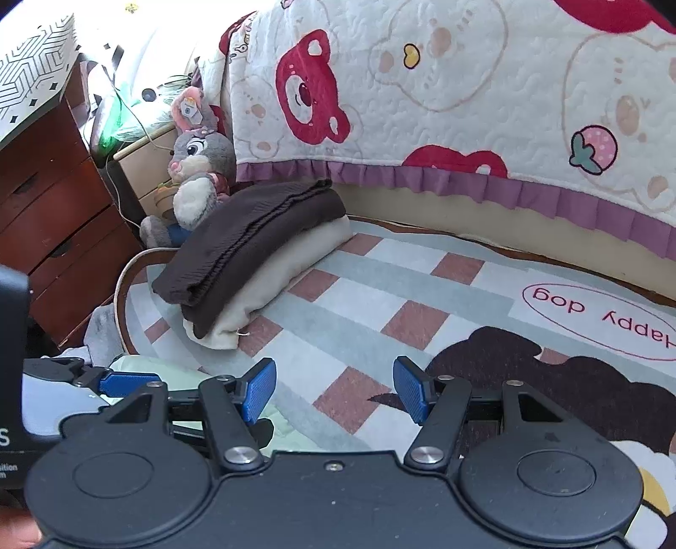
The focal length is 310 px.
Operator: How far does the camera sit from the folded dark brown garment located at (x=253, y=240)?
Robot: The depth is 45.8 cm.
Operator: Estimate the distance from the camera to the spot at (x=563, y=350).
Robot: About 29.2 cm from the camera.
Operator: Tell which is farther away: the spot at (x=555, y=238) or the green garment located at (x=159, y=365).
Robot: The green garment located at (x=159, y=365) sits farther back.
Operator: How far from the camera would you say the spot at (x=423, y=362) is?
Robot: I'd say 35.0 cm.
